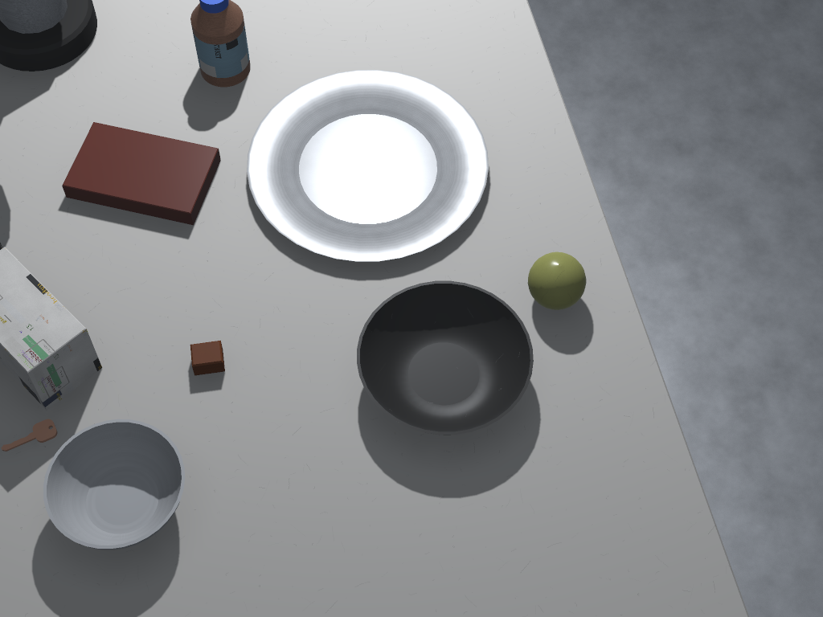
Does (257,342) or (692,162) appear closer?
(257,342)

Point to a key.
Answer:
[38, 434]

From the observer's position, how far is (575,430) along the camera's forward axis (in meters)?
1.218

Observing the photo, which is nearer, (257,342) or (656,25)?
(257,342)

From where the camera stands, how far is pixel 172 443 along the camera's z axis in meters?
1.159

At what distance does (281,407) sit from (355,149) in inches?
12.31

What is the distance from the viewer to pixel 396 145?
4.553 ft

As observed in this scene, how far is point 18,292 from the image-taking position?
1.204 m

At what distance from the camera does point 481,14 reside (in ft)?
4.900

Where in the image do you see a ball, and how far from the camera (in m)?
(557,280), 1.242 m

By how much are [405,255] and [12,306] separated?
38.0 centimetres

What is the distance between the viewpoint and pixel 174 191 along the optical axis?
133.2 centimetres

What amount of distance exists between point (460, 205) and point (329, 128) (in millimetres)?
176

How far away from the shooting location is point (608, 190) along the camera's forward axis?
84.38 inches

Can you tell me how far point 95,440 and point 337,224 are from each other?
0.333 meters

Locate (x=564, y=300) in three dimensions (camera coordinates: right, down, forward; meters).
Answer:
(0.147, -0.007, 1.251)

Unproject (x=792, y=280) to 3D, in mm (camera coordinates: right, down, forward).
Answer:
(602, -44, 2053)

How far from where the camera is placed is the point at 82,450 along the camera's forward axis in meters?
1.174
